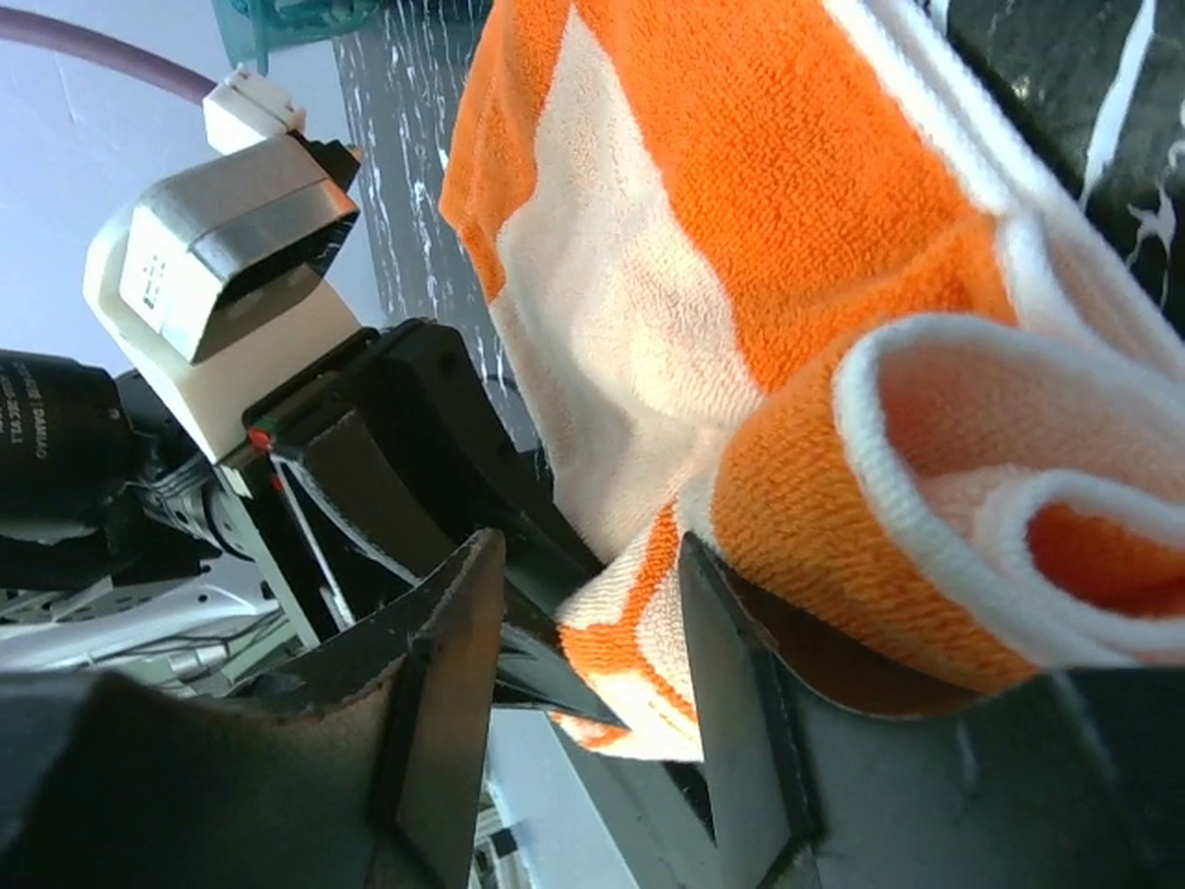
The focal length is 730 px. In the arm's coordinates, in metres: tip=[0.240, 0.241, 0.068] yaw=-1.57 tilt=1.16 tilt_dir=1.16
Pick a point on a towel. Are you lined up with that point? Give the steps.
Towel: at (817, 328)
Going straight down, the gripper lands at: (655, 528)
Error right in the image ≈ 0.017 m
Error up in the image ≈ 0.046 m
Image right, in the arm's axes = (cos(yaw), sin(yaw)) = (cos(-1.57), sin(-1.57)) = (0.001, -1.000)
Image up, in the arm's axes = (-sin(yaw), cos(yaw)) = (1.000, 0.001)
Move = error right * image right + error up * image up = 0.017 * (0.001, -1.000) + 0.046 * (1.000, 0.001) = (0.046, -0.017) m
Target = tip + move = (0.240, 0.241) + (0.046, -0.017) = (0.286, 0.224) m
Length of the move = sqrt(0.046^2 + (-0.017)^2) = 0.049 m
Lined up (within 0.02 m)? 0.049 >= 0.02, so no
